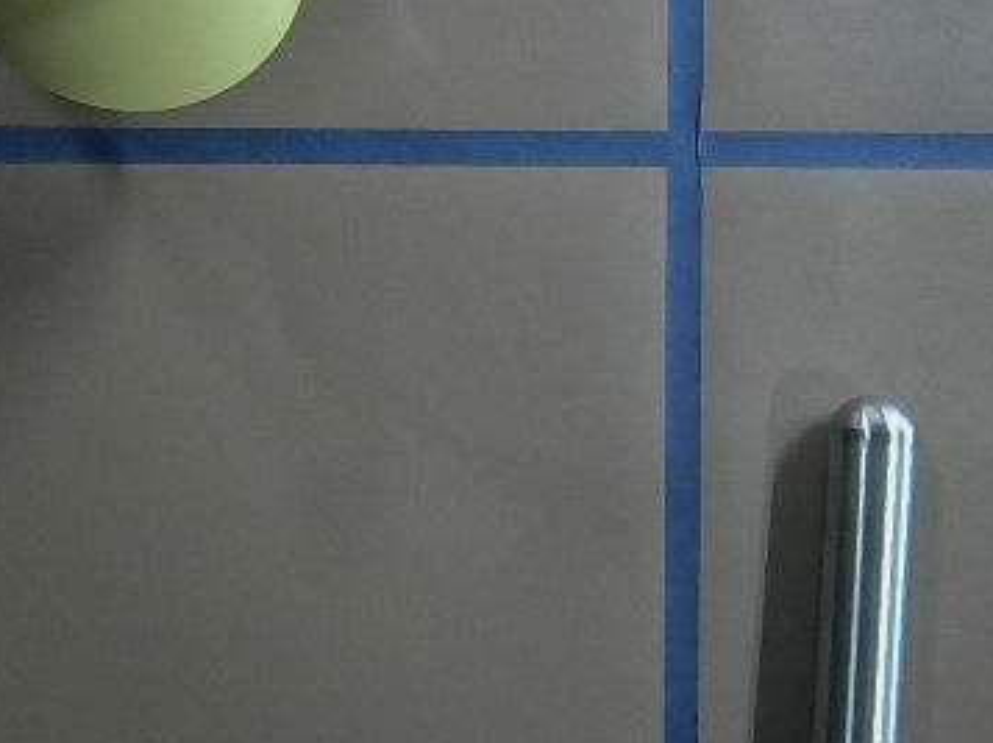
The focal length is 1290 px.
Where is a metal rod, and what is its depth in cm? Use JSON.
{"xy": [872, 432], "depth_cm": 34.2}
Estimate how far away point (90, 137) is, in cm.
34.9
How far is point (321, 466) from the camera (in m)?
0.353
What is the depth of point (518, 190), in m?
0.353
